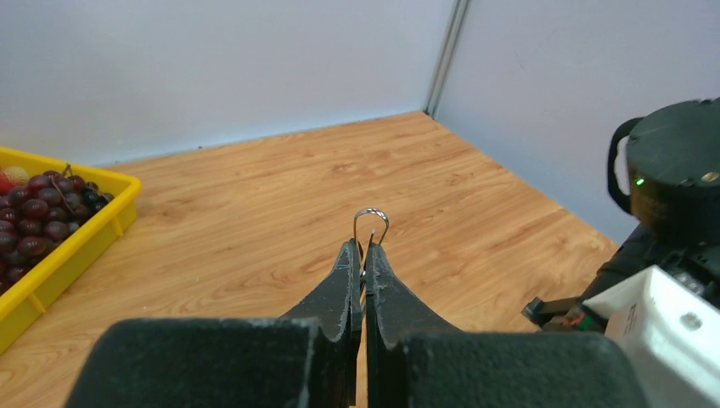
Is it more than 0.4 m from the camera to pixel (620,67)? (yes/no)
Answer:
Yes.
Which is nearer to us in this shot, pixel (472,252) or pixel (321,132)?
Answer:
Pixel (472,252).
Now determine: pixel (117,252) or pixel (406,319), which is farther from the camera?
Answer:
Pixel (117,252).
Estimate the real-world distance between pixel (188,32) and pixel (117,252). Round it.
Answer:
About 0.36 m.
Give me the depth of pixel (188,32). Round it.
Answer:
About 0.59 m.
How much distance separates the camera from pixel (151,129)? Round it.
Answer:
About 0.64 m.
